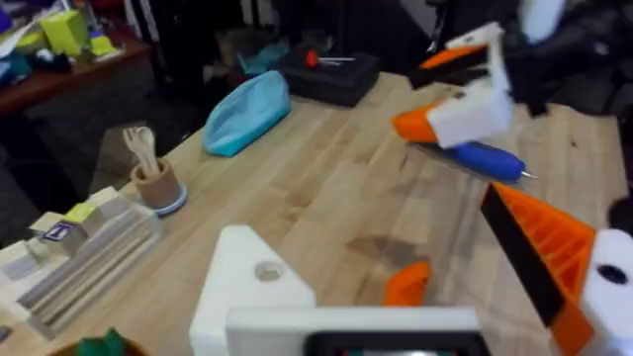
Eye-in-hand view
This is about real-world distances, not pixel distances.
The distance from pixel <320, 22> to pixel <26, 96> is 113.9 centimetres.
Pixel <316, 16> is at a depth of 159.5 centimetres.
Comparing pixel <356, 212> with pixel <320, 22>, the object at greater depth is pixel <320, 22>.
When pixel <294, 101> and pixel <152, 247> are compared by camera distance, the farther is pixel <294, 101>.
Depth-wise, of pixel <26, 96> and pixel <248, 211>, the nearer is pixel <248, 211>.
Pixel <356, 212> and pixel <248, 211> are 17.1 centimetres apart.
